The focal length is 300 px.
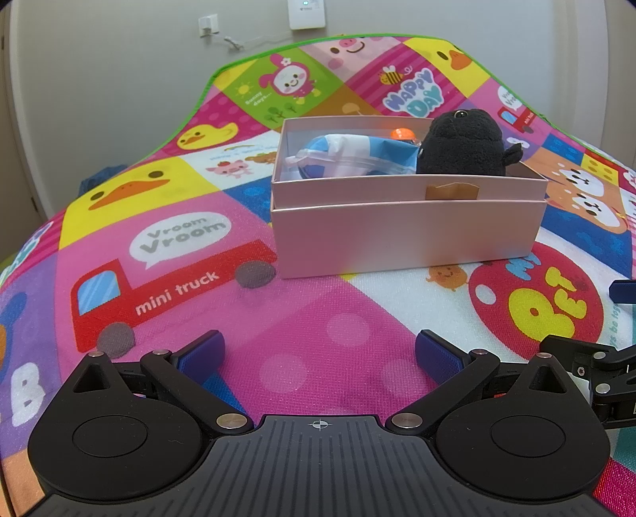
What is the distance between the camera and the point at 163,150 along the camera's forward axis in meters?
0.500

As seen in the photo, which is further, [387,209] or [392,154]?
[392,154]

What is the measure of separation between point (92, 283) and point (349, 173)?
217 millimetres

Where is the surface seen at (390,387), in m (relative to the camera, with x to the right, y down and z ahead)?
(0.034, 0.059, 0.128)

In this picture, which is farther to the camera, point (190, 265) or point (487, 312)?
point (190, 265)

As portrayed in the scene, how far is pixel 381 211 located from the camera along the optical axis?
0.550 ft

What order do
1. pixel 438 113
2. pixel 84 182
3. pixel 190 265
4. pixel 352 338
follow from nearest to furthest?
pixel 352 338 < pixel 190 265 < pixel 438 113 < pixel 84 182

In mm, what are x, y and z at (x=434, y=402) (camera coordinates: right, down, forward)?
(30, 36, 65)

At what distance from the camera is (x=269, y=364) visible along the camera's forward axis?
14.2 centimetres

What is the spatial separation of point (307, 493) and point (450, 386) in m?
0.051

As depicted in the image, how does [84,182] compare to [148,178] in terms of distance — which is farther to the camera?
[84,182]

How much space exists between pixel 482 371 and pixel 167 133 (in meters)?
1.472

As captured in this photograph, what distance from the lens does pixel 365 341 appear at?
15.2cm

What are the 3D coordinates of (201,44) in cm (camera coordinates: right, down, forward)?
(-48.7, -90.2, 90.8)

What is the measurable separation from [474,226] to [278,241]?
129 mm

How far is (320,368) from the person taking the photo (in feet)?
0.459

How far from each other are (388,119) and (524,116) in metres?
0.503

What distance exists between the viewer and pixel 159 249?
21.2 centimetres

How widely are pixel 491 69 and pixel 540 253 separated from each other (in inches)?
43.83

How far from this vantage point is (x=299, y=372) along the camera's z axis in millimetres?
138

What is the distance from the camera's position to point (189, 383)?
7.4 centimetres

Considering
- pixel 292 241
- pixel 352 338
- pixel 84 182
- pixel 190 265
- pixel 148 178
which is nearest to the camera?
pixel 352 338

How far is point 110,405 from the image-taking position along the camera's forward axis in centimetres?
5.3
